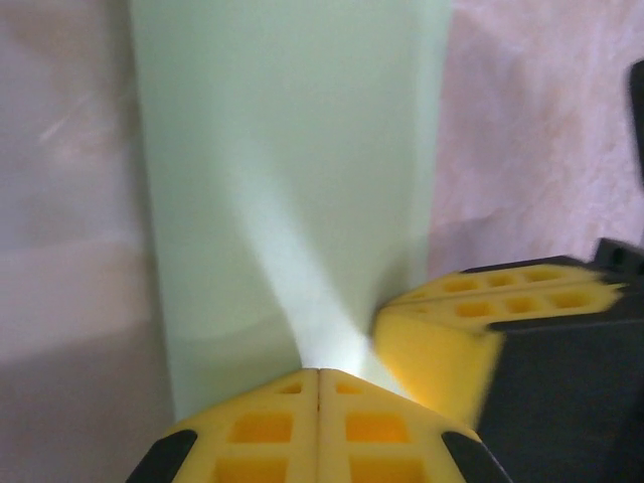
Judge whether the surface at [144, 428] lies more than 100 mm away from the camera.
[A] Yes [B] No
[B] No
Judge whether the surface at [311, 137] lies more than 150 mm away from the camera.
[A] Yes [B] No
[B] No
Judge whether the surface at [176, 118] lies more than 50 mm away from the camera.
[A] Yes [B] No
[A] Yes
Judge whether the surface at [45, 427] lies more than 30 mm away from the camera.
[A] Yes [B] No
[A] Yes
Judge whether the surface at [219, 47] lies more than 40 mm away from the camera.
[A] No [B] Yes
[B] Yes
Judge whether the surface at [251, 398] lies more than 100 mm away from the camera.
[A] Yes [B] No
[B] No
